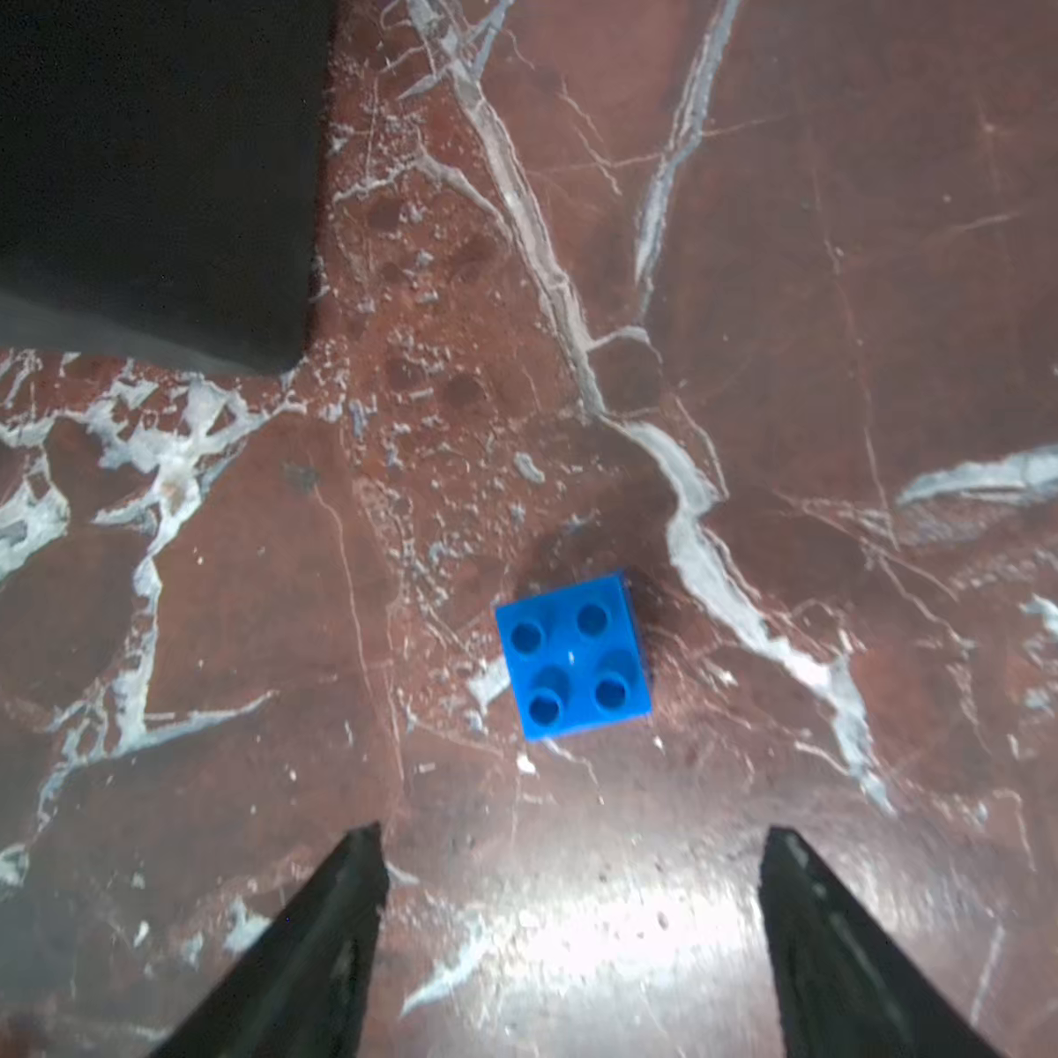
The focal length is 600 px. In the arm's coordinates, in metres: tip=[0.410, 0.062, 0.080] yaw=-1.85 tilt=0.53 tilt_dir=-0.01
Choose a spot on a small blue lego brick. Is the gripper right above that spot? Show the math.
Small blue lego brick: pixel (567, 633)
Spot straight below the gripper: (608, 731)
Offset right in the image ≈ -0.008 m
Offset up in the image ≈ 0.028 m
Image right, in the arm's axes = (cos(yaw), sin(yaw)) = (cos(-1.85), sin(-1.85)) = (-0.276, -0.961)
Image up, in the arm's axes = (-sin(yaw), cos(yaw)) = (0.961, -0.276)
Move = offset right · image right + offset up · image up = -0.008 · (-0.276, -0.961) + 0.028 · (0.961, -0.276) = (0.029, 0.000) m
Goal = tip + move = (0.410, 0.062) + (0.029, 0.000) = (0.439, 0.062) m
Length of the move = √(0.029² + 0.000²) = 0.029 m
Lined up (within 0.02 m)? 0.029 ≥ 0.02, so no
